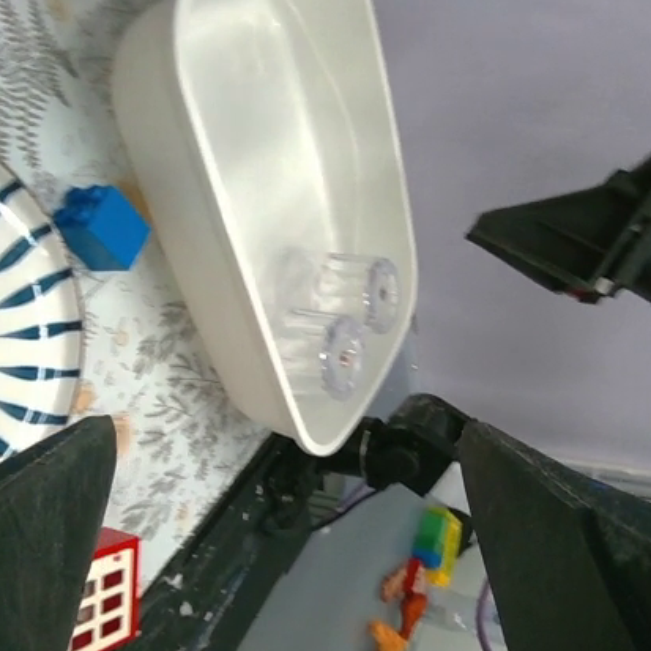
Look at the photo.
which way to slide the blue block at pixel [96, 219] so it lines up with the gripper, left or right in the photo? -> Right
With a forward move of 3 in, do the fingertips end up beyond where they'd be level with the blue block at pixel [96, 219]? -> No
